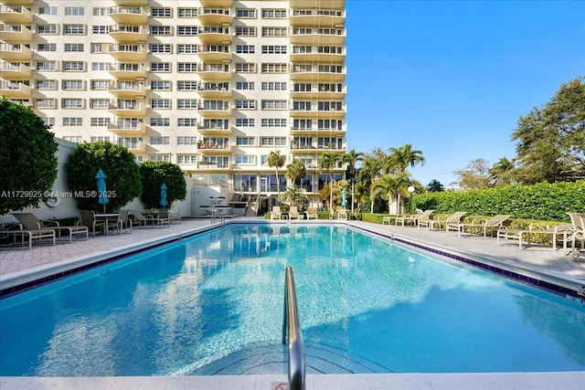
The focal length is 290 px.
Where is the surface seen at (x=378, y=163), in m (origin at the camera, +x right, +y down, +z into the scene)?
(9.89, -3.66, 32.94)

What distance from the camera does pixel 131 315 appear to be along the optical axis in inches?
178

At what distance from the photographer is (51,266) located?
595cm

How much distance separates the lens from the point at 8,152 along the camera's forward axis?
27.6ft

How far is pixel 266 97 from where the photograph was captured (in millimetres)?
35906

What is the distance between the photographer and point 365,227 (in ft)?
55.3

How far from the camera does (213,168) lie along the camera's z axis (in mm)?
35062

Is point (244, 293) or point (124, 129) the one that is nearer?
point (244, 293)

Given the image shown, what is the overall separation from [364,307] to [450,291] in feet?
7.06

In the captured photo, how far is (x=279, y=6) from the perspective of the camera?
36.1 metres

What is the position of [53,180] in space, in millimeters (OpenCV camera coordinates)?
(-7932, -485, 9547)

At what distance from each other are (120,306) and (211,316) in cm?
172

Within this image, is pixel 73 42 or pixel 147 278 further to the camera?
pixel 73 42

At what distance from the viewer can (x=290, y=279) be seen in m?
2.20

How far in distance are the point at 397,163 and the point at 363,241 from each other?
1785 centimetres

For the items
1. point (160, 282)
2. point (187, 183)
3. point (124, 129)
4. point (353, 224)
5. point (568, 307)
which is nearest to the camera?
point (568, 307)

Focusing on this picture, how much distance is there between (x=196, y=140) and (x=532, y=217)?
3316 cm

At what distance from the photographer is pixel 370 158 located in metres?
44.5

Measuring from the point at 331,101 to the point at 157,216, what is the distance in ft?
85.2

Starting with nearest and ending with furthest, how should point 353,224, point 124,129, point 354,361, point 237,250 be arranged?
1. point 354,361
2. point 237,250
3. point 353,224
4. point 124,129

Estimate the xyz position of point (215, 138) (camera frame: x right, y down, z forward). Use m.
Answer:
(-9.63, -7.07, 35.88)

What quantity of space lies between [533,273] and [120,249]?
33.4ft

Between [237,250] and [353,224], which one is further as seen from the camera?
[353,224]
